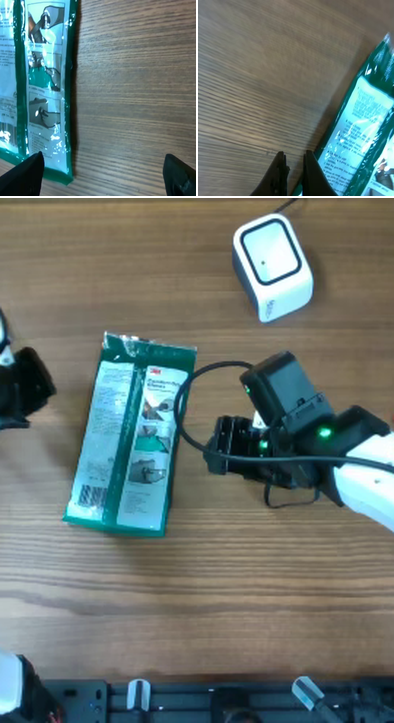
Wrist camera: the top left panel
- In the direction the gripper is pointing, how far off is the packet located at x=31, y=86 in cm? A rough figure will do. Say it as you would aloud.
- twelve centimetres
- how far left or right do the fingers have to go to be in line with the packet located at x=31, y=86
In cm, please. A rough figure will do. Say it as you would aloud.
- left: eight centimetres
